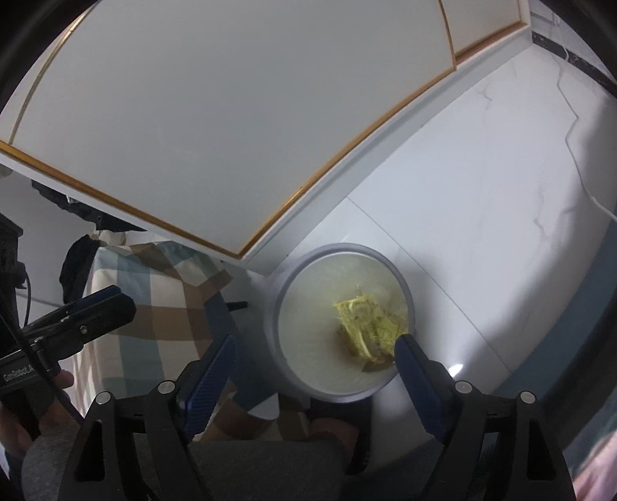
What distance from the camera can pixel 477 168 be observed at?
1.482 ft

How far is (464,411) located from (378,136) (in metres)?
0.563

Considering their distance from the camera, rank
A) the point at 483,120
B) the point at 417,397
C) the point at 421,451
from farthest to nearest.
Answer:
the point at 483,120 > the point at 421,451 > the point at 417,397

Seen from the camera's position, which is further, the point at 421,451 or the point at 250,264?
the point at 250,264

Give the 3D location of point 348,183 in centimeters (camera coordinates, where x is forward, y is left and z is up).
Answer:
(56.6, -9.4, 16.1)

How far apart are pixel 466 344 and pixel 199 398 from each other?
1.517 ft

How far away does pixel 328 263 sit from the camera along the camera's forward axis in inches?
13.28

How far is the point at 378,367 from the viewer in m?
0.377

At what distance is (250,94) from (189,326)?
0.373m

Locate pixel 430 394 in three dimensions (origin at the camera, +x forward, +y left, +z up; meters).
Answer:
(0.066, -0.042, -0.049)

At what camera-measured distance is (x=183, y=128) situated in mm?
295

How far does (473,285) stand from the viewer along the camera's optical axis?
392 millimetres

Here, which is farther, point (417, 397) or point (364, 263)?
point (364, 263)

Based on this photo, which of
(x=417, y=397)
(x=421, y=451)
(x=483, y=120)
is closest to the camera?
(x=417, y=397)

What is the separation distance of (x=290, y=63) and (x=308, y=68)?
3.4 centimetres

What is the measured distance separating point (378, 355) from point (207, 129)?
0.465m

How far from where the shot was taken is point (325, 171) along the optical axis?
0.500 m

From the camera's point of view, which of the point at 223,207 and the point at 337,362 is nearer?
the point at 337,362

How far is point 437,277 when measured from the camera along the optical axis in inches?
17.10

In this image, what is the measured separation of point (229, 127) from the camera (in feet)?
1.102

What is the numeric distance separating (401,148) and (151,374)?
69.5 cm

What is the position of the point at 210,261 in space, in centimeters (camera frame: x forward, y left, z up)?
(54.2, 22.9, -2.2)

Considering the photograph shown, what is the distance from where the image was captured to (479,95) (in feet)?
1.615
